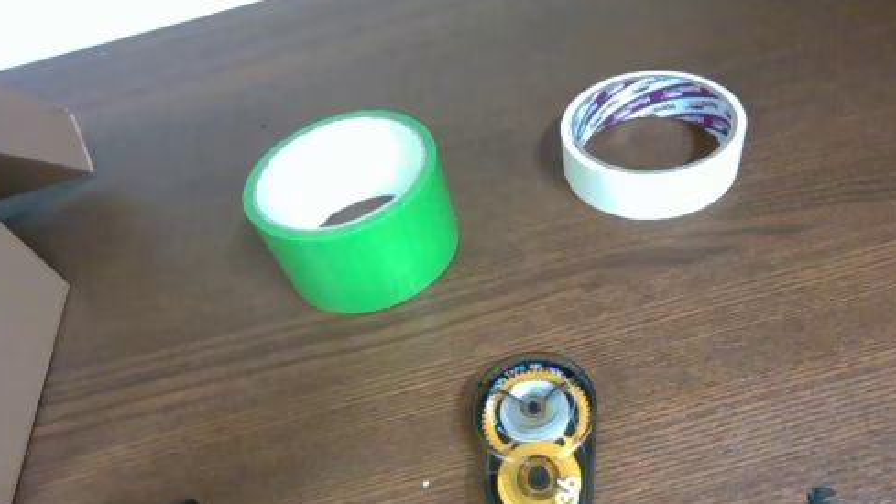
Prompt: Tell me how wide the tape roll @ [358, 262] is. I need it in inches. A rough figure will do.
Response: 3 in

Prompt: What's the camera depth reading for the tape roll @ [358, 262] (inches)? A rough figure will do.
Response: 10 in

